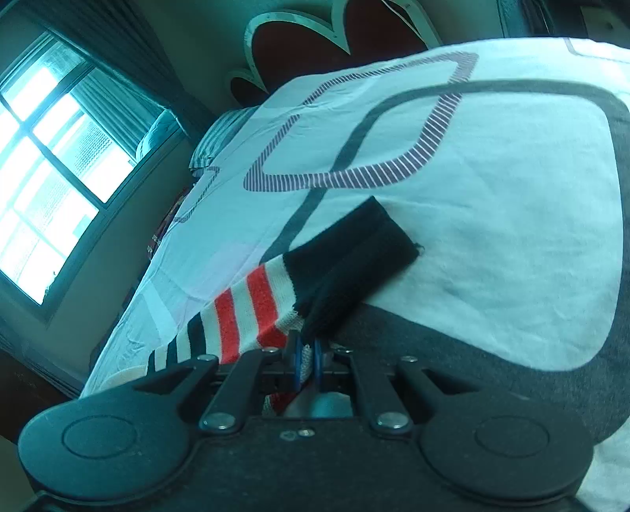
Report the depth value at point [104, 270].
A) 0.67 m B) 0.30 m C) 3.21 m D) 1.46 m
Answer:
D) 1.46 m
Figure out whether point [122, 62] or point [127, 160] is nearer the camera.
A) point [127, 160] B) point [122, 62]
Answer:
B) point [122, 62]
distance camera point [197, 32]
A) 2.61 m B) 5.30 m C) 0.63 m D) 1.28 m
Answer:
D) 1.28 m
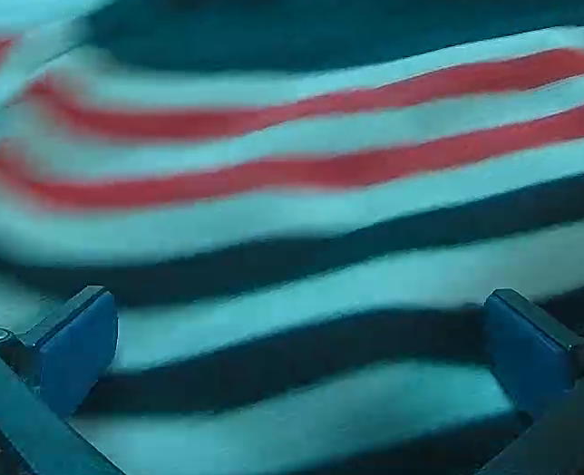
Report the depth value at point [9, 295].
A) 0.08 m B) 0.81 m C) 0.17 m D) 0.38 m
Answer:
C) 0.17 m
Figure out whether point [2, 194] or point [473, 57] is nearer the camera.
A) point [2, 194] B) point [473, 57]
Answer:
A) point [2, 194]
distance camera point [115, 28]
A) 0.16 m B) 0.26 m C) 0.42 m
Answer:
B) 0.26 m
